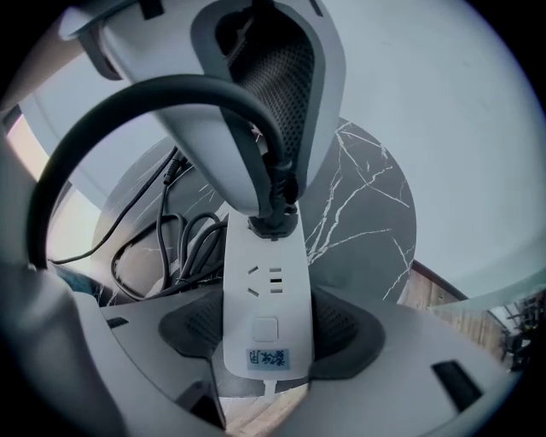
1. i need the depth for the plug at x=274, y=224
Depth: 0.076 m.
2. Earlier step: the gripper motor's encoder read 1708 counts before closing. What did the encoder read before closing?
The encoder read 1708 counts before closing.
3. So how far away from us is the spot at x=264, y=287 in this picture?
Depth: 0.064 m.
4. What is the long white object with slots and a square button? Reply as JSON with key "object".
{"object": "power strip"}
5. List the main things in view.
Power strip, black cables, gripper, round marbled surface, wooden floor
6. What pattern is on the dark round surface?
White marble-like veins
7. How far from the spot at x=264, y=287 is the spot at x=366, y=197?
approx 0.161 m
